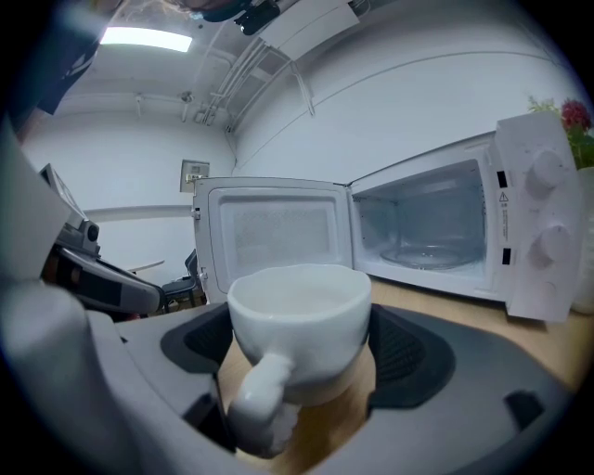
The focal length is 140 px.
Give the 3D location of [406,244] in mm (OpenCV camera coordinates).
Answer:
(399, 27, 454)

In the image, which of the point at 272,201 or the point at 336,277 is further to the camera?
the point at 272,201

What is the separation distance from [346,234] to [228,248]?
0.281 meters

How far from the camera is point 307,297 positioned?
3.82 inches

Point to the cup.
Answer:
(300, 312)

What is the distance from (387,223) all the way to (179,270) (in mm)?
2615

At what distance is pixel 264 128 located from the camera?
1.701m

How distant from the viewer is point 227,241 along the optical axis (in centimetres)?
24.4

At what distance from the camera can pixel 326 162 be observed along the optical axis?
3.679 feet

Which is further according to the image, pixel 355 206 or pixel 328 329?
pixel 355 206

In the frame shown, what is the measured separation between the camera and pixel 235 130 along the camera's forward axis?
2271mm

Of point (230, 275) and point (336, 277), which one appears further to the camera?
point (230, 275)

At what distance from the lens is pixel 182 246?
5.972 ft

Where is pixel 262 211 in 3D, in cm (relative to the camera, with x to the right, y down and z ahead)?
(-7.6, -5.3, 27.4)

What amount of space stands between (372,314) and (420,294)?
25.2 centimetres

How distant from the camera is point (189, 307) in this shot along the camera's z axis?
4.928 feet

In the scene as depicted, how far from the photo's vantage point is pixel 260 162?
71.73 inches

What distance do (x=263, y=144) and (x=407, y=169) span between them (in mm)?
2085
